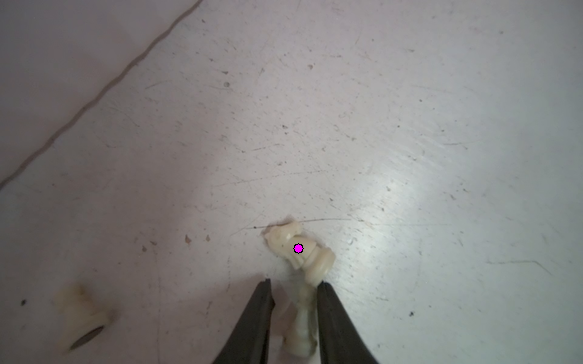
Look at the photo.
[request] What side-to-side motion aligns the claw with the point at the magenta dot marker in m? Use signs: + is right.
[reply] 0.003
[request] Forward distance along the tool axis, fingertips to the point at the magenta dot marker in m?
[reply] 0.009
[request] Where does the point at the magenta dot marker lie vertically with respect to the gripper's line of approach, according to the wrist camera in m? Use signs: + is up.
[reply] 0.018
